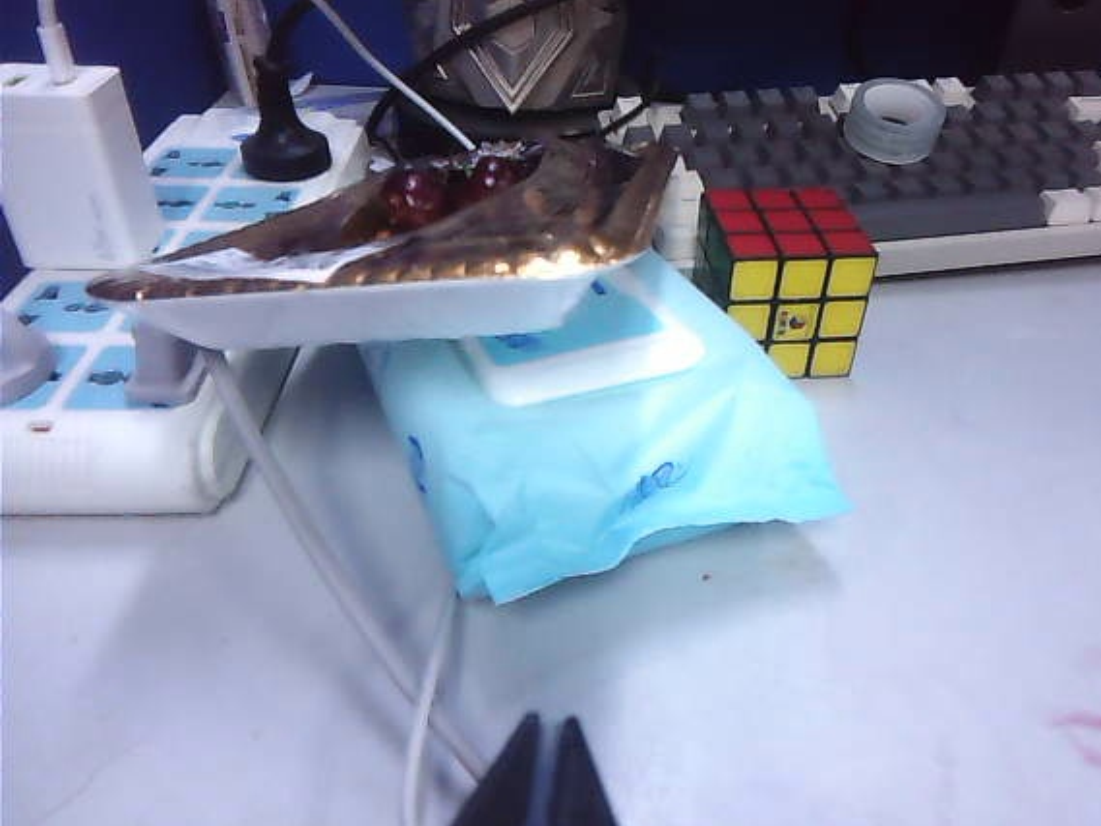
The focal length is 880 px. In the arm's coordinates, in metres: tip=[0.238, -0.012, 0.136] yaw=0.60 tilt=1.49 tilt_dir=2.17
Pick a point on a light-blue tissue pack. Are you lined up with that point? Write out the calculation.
Light-blue tissue pack: at (544, 494)
Where the gripper would land if lowered straight down: below the image
Error right in the image ≈ -0.015 m
Error up in the image ≈ 0.123 m
Image right, in the arm's axes = (cos(yaw), sin(yaw)) = (cos(0.60), sin(0.60)) = (0.825, 0.565)
Image up, in the arm's axes = (-sin(yaw), cos(yaw)) = (-0.565, 0.825)
Move = error right × image right + error up × image up = -0.015 × (0.825, 0.565) + 0.123 × (-0.565, 0.825) = (-0.082, 0.093) m
Goal = tip + move = (0.238, -0.012) + (-0.082, 0.093) = (0.156, 0.081) m
Distance to move = √((-0.082)² + 0.093²) = 0.124 m
Lined up (within 0.02 m)? 0.124 ≥ 0.02, so no
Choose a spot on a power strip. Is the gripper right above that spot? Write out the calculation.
Power strip: at (88, 451)
Where the gripper would land if lowered straight down: below the image
Error right in the image ≈ -0.157 m
Error up in the image ≈ 0.151 m
Image right, in the arm's axes = (cos(yaw), sin(yaw)) = (cos(0.60), sin(0.60)) = (0.825, 0.565)
Image up, in the arm's axes = (-sin(yaw), cos(yaw)) = (-0.565, 0.825)
Move = error right × image right + error up × image up = -0.157 × (0.825, 0.565) + 0.151 × (-0.565, 0.825) = (-0.215, 0.036) m
Goal = tip + move = (0.238, -0.012) + (-0.215, 0.036) = (0.023, 0.024) m
Distance to move = √((-0.215)² + 0.036²) = 0.218 m
Lined up (within 0.02 m)? 0.218 ≥ 0.02, so no
